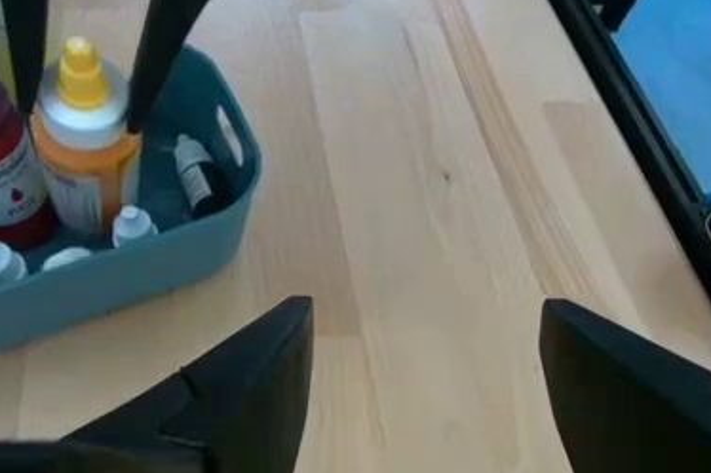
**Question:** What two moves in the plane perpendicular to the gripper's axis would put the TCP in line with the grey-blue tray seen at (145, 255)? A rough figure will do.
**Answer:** 9 cm left, then 4 cm down

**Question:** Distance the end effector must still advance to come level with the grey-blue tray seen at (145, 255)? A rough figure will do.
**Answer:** 11 cm

